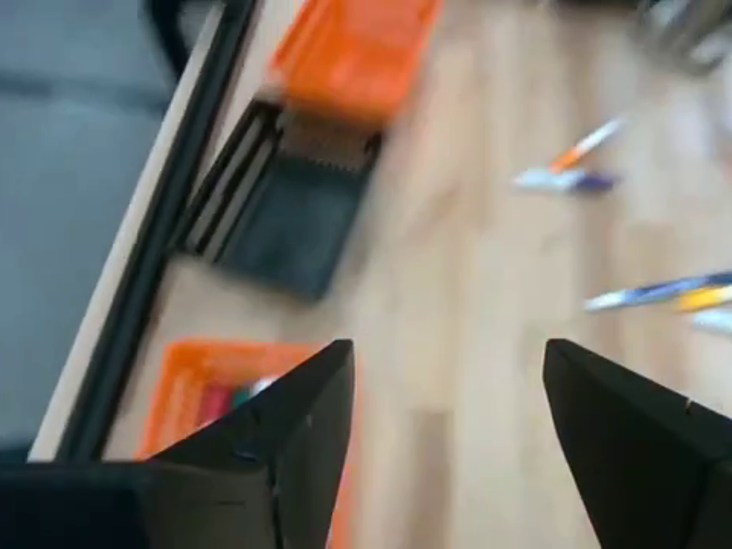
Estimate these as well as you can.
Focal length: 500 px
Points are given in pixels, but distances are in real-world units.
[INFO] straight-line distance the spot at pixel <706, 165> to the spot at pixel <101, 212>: 1.4 metres
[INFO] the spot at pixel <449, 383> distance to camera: 0.3 metres
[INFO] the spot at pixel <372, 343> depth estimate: 0.4 metres
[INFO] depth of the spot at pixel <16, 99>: 1.6 metres
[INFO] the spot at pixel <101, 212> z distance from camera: 1.4 metres
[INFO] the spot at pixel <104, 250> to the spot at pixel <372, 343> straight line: 1.2 metres
